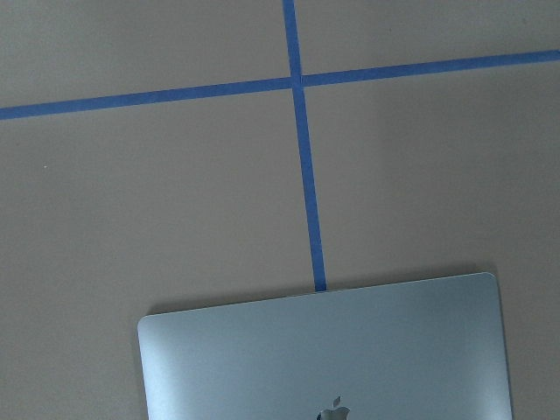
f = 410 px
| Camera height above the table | 0.345 meters |
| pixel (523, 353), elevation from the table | 0.000 meters |
